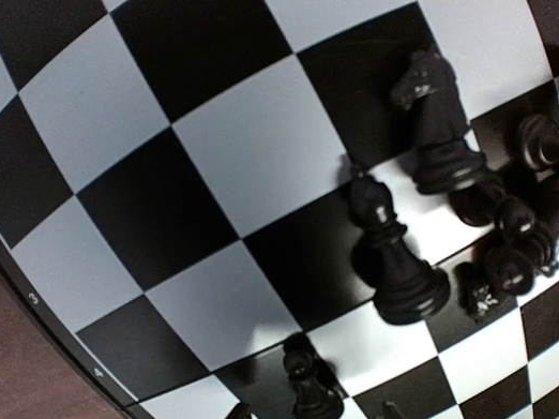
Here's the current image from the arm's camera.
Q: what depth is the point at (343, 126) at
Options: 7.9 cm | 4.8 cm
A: 7.9 cm
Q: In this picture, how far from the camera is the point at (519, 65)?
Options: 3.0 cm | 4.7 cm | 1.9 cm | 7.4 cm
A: 7.4 cm
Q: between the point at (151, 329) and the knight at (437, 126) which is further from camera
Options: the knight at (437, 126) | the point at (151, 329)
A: the point at (151, 329)
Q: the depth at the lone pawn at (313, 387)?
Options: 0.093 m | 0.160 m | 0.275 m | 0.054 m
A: 0.093 m
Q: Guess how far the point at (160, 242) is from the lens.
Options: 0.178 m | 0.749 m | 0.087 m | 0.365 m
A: 0.087 m
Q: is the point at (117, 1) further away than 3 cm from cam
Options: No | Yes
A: Yes
